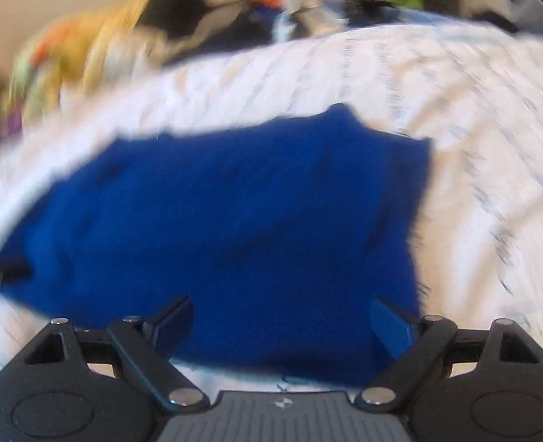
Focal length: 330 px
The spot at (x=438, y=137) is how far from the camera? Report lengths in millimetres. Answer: Maybe 287 mm.
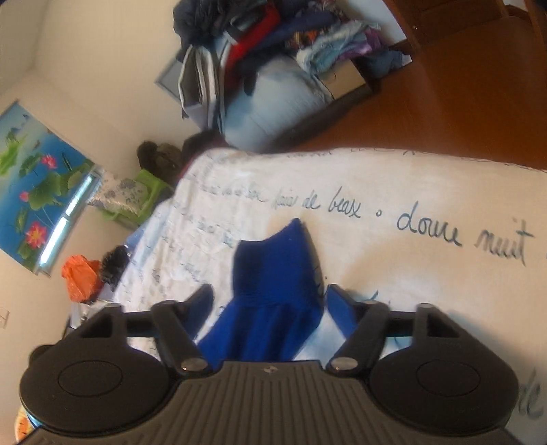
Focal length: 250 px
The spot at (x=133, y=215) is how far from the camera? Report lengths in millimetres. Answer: Maybe 2003 mm.
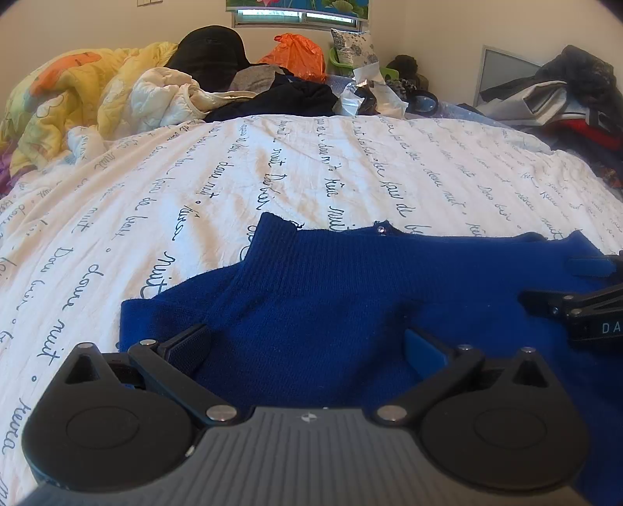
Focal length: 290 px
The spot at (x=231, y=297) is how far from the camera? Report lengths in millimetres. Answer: Maybe 158 mm.
